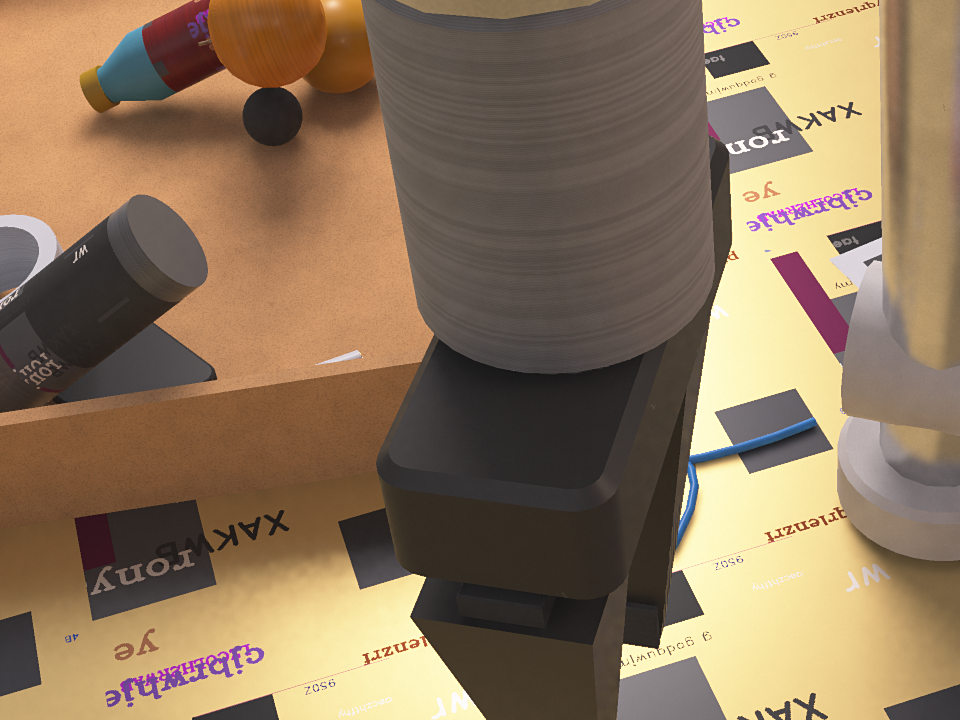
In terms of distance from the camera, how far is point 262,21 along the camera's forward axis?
116.9cm

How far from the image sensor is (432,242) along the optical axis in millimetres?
330

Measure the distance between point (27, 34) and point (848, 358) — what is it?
766 millimetres

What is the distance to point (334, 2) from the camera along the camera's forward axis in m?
1.260

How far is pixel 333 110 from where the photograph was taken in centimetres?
128.7

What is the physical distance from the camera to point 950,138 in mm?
758

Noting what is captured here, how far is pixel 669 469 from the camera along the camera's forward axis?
0.425 m

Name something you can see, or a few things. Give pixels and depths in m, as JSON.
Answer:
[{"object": "ball", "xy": [272, 116], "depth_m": 1.236}]

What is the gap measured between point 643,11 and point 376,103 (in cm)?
100.4

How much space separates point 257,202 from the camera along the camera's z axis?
1.220 meters

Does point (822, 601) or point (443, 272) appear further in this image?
point (822, 601)

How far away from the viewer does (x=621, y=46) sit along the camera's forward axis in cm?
29.7

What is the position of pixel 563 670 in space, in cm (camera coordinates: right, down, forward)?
(1.6, 5.8, 35.1)

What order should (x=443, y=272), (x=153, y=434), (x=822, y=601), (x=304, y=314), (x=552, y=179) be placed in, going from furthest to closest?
(x=304, y=314), (x=153, y=434), (x=822, y=601), (x=443, y=272), (x=552, y=179)

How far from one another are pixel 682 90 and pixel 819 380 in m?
0.750

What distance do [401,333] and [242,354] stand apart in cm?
9.5

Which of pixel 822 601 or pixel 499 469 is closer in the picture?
pixel 499 469

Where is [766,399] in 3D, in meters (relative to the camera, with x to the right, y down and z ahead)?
(0.158, 0.022, 1.038)
